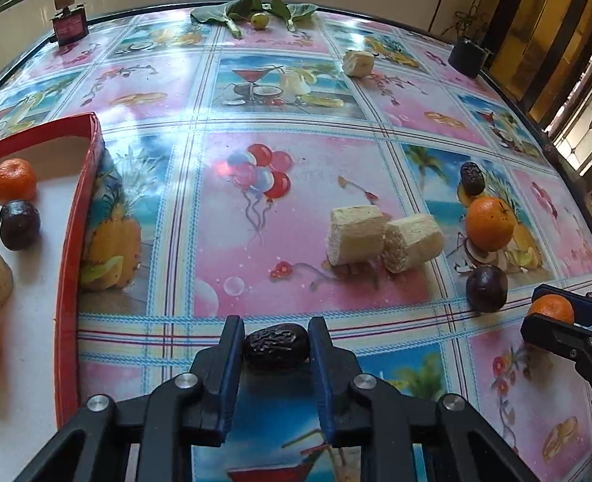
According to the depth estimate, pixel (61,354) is 3.1 inches from the camera.
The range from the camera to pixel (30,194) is 5.0 inches.
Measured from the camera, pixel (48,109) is 7.5 inches away.
